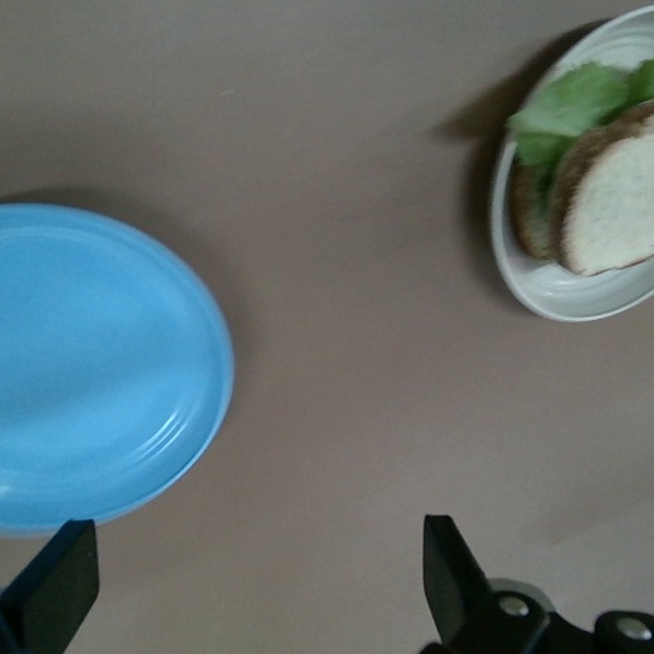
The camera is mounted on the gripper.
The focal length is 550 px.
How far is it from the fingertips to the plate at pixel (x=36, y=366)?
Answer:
19.5 cm
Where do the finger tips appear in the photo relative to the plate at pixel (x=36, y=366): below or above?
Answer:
below
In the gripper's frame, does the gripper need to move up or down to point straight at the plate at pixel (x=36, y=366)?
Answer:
up
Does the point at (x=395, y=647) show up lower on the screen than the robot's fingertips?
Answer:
yes
